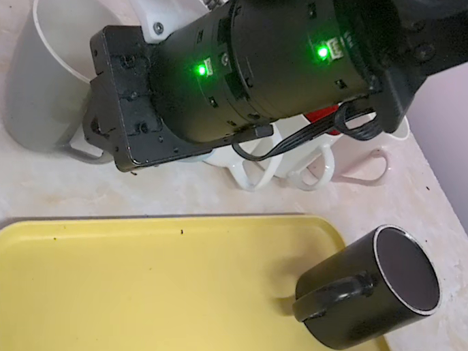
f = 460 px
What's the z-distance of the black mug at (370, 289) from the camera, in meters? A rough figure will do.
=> 0.37 meters from the camera.
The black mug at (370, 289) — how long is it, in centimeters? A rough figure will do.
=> I'd guess 12 centimeters.
